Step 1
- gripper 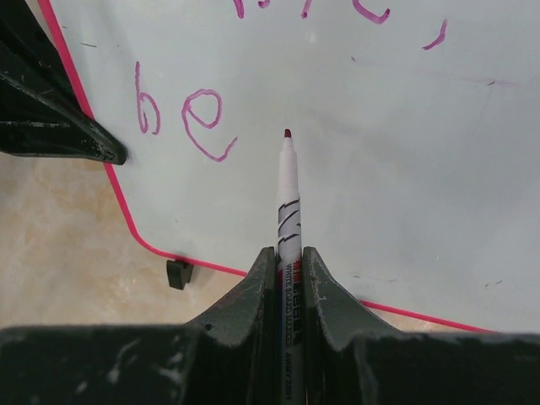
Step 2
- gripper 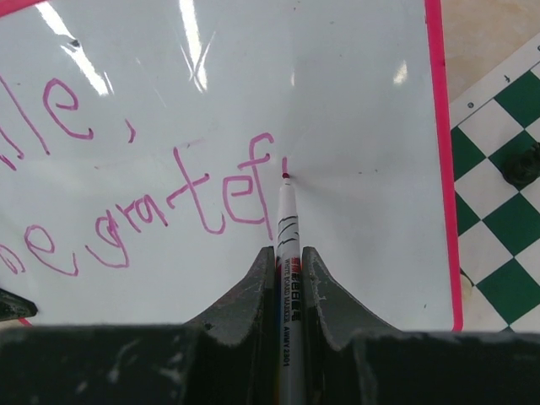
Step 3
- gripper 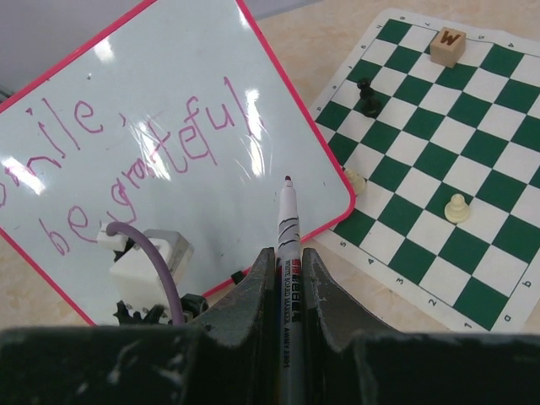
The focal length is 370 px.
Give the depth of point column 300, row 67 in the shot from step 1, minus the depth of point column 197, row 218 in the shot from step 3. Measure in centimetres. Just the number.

-22.8

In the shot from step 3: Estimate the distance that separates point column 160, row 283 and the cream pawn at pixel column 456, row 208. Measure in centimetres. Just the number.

27.6

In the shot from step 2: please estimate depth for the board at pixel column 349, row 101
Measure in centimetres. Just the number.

16.9

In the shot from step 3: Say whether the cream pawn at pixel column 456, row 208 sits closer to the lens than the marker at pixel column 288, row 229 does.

No

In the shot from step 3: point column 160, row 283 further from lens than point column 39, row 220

No

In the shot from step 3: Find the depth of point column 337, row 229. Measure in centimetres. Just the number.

41.5

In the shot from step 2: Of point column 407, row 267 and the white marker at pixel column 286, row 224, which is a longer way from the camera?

point column 407, row 267

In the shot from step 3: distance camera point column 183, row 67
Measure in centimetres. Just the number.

35.6

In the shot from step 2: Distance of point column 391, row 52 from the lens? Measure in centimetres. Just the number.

15.2

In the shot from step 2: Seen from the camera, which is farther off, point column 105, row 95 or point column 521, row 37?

point column 521, row 37

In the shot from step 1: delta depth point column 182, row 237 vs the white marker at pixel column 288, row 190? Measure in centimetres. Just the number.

14.7

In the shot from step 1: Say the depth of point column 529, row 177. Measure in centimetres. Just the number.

17.4

